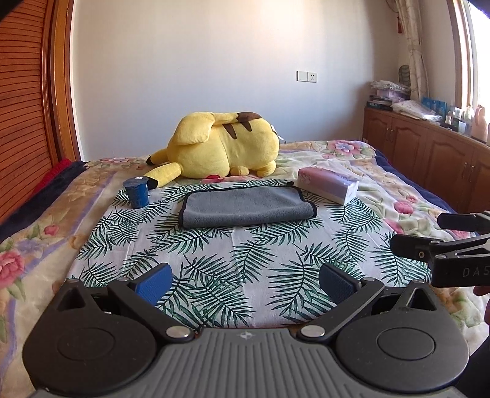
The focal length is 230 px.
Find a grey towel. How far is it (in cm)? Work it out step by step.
Pixel: (262, 203)
Edge pixels: (180, 211), (307, 201)
Apparent size = sqrt((307 - 180)**2 + (211 - 201)**2) = 127 px
Physical size ~ 28.8 cm
Depth = focal length * physical size / apparent size = 230 * 28.8 / 127 = 52.2 cm
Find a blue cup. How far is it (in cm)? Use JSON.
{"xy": [137, 188], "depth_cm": 50.7}
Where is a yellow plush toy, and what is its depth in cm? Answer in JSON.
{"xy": [208, 144], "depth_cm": 70.0}
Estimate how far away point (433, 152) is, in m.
1.036
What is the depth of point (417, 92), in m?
1.239
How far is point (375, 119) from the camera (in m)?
1.582
